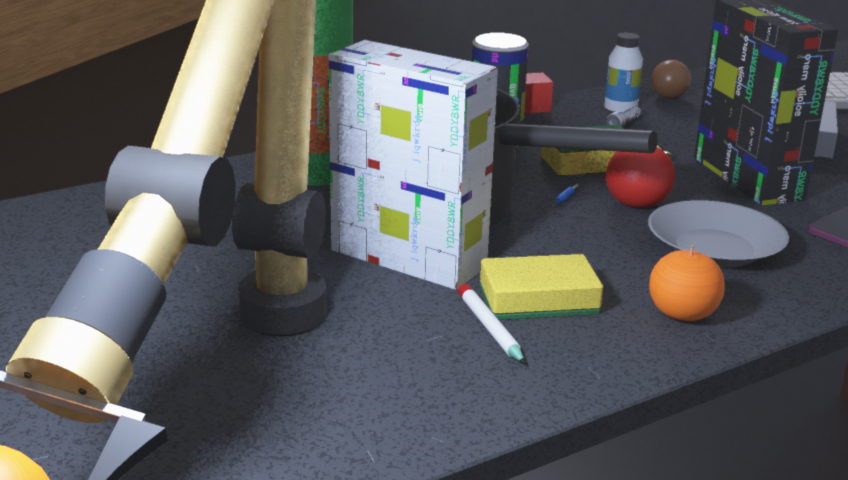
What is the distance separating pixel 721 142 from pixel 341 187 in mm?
501

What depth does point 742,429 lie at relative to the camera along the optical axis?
2278 mm

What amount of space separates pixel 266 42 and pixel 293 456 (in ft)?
1.11

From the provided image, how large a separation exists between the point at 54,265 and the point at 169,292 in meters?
0.13

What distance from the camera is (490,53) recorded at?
1440mm

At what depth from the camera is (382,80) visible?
103.0 centimetres

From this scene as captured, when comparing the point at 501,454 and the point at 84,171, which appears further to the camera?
the point at 84,171

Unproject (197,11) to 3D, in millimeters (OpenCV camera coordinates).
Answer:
(-1025, -1034, 5028)

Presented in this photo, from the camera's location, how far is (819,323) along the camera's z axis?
1033 millimetres

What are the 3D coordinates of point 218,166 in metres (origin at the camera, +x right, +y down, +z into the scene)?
(-0.134, -0.048, 0.725)

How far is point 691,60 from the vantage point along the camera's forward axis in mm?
4630

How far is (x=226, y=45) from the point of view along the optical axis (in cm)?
77.4

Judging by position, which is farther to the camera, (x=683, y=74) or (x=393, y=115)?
(x=683, y=74)

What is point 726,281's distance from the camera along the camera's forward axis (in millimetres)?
1104

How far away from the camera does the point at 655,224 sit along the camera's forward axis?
1173 millimetres

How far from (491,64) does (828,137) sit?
436 millimetres
